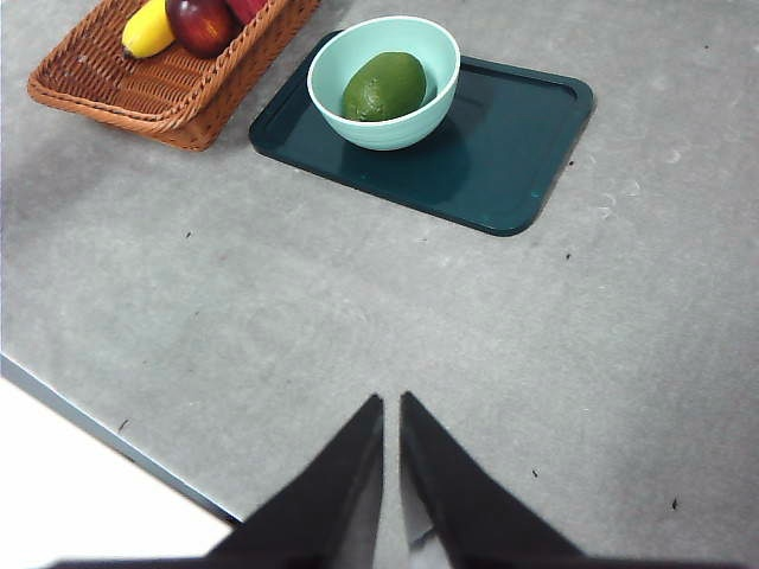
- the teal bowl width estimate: 5 in
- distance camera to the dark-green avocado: 16 in
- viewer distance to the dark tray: 17 in
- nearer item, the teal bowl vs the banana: the teal bowl
